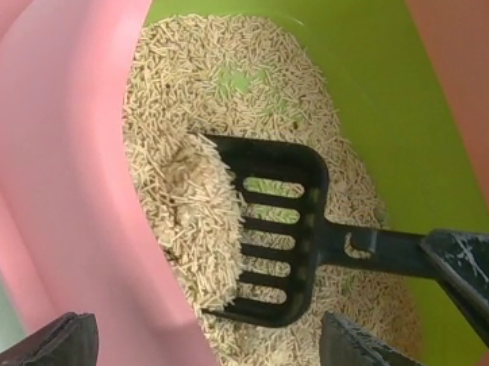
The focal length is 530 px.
Suppose the handle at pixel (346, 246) gets bumped rightward in the photo. Does that move it toward the centre?

no

If a grasp were aimed at the exact centre of this view, on which side of the gripper would the handle be, left or right?

right

